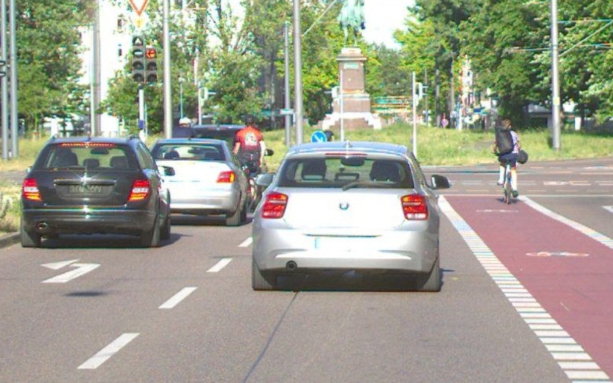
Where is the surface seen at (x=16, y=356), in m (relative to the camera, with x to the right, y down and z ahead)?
(-1.96, 1.11, 18.15)

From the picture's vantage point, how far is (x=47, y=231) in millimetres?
36860

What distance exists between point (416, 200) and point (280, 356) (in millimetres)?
6051

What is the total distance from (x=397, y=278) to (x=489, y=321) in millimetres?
2829

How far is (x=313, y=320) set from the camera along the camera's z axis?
21.4 meters

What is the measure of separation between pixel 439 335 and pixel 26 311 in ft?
12.0

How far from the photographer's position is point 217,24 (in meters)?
60.3

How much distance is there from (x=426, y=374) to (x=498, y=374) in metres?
0.47

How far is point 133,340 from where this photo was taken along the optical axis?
19385 millimetres

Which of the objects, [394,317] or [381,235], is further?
[381,235]

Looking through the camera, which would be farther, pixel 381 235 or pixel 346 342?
pixel 381 235

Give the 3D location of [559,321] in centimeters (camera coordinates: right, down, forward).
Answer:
(205, 105, 2157)

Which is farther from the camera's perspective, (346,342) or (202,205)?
(202,205)

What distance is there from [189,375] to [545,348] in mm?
3483

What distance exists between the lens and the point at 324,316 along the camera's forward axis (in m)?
22.1

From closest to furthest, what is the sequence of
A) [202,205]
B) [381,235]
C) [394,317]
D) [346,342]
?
[346,342] < [394,317] < [381,235] < [202,205]

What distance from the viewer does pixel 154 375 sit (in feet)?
54.2

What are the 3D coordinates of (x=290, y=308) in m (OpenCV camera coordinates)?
(-0.13, 1.01, 23.24)

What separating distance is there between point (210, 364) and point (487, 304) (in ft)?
22.1

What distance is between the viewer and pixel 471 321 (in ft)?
70.8

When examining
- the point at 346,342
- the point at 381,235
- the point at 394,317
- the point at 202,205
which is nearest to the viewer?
the point at 346,342

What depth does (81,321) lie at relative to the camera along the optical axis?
69.3 ft

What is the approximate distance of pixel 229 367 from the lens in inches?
679
